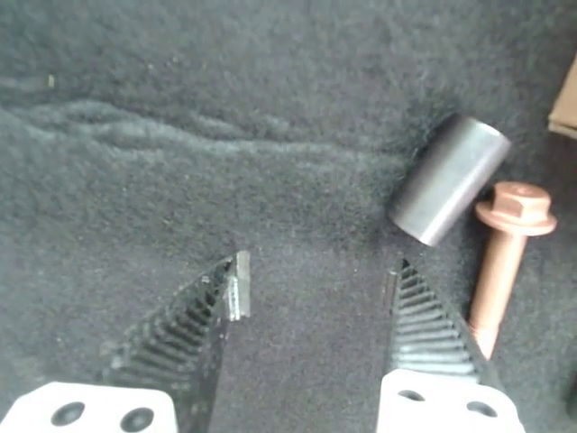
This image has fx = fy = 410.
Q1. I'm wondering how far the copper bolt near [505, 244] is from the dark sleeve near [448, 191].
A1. 0.03 metres

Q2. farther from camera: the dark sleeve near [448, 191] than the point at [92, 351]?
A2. no

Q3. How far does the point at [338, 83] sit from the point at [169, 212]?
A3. 0.07 metres

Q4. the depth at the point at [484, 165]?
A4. 0.12 metres

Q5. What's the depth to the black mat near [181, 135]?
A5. 0.13 metres

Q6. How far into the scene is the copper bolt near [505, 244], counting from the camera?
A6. 0.13 metres

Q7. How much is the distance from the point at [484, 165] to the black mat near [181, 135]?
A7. 0.09 metres

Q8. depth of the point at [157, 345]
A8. 0.09 metres

